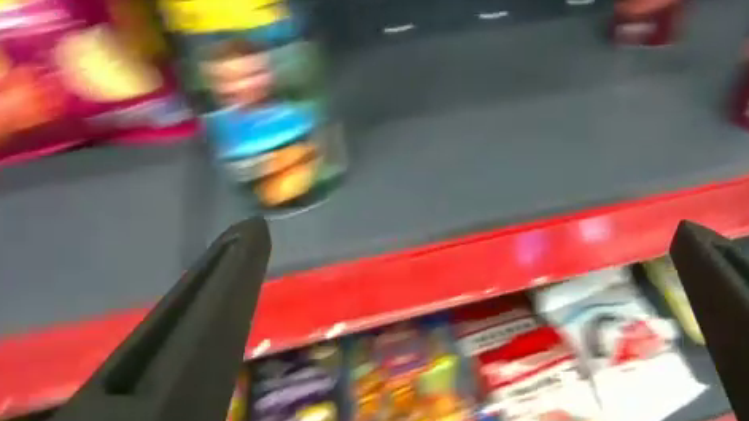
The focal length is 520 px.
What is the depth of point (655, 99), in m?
0.409
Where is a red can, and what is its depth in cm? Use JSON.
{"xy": [660, 11], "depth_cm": 46.5}
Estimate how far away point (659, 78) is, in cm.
43.6
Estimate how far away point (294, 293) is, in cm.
28.7
